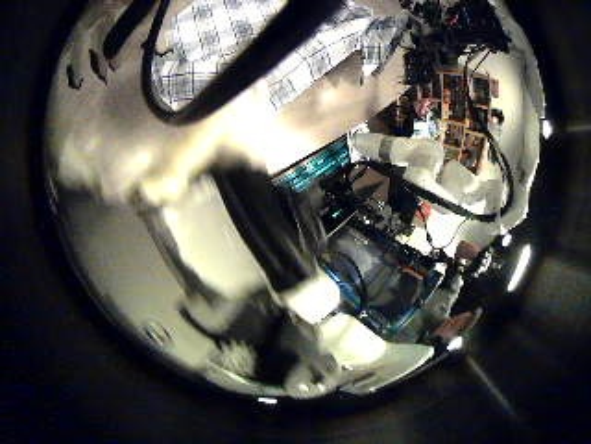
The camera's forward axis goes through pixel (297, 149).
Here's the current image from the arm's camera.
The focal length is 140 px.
measured depth of the spot at pixel 327,91 = 0.318 m.
lens-to-spot at pixel 272,132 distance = 0.275 m.
distance from camera to the spot at pixel 375,121 = 1.795 m.
range to the spot at pixel 327,139 = 0.353 m.
further back: the spot at pixel 294,117 or the spot at pixel 220,37 = The spot at pixel 294,117.
the spot at pixel 314,93 camera distance = 0.303 m.
